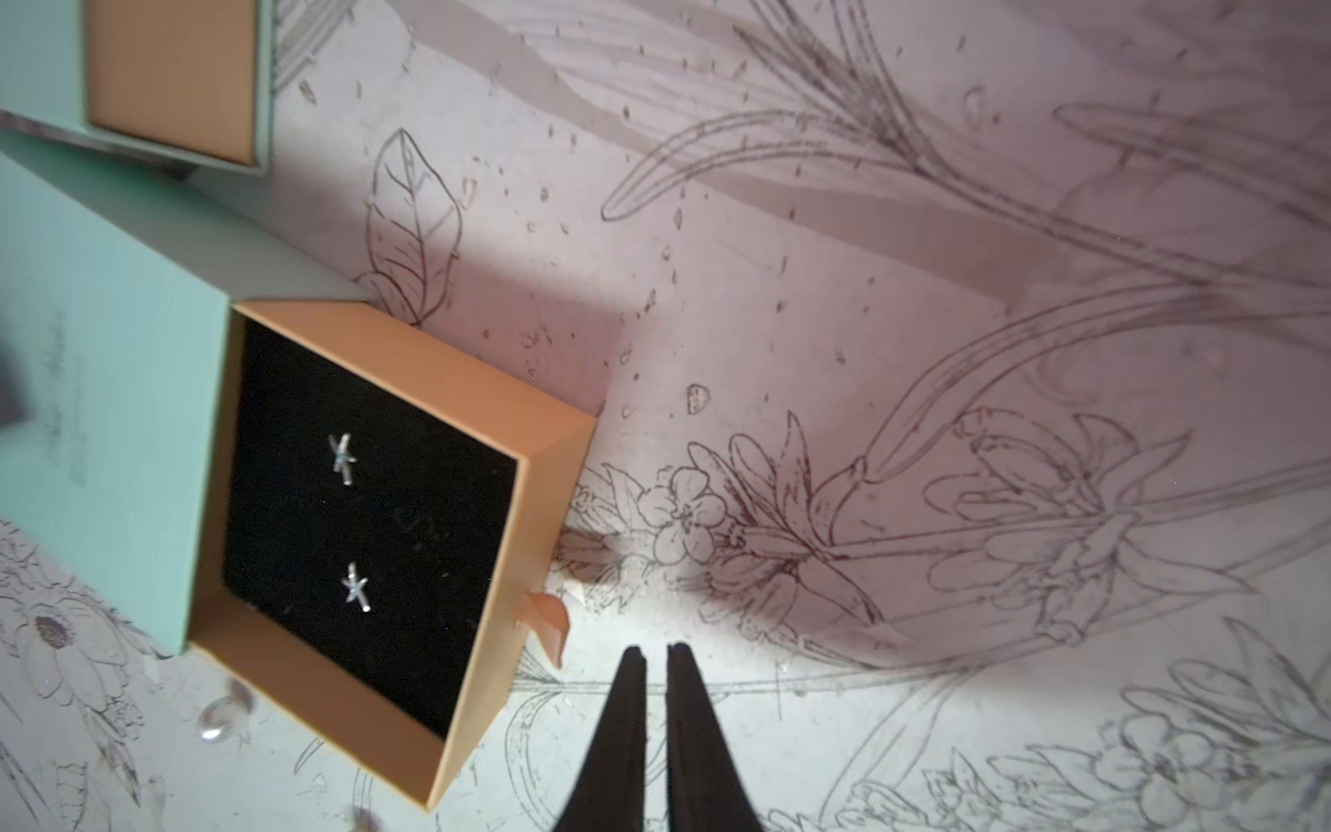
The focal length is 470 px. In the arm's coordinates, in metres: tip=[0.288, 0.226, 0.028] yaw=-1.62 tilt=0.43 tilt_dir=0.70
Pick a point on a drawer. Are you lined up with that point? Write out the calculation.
Drawer: pixel (517, 548)
Where the gripper would land: (681, 617)
Gap right in the image ≈ -0.027 m
Gap up in the image ≈ 0.025 m
Image right, in the arm's axes = (cos(yaw), sin(yaw)) = (cos(-1.62), sin(-1.62)) = (-0.049, -0.999)
Image up, in the arm's axes = (-sin(yaw), cos(yaw)) = (0.999, -0.049)
Move = gap right * image right + gap up * image up = -0.027 * (-0.049, -0.999) + 0.025 * (0.999, -0.049) = (0.026, 0.026) m
New position = tip + move = (0.288, 0.226) + (0.026, 0.026) = (0.314, 0.252) m
Distance to move = sqrt(0.026^2 + 0.026^2) = 0.037 m
Lined up (within 0.02 m)? 0.037 >= 0.02, so no
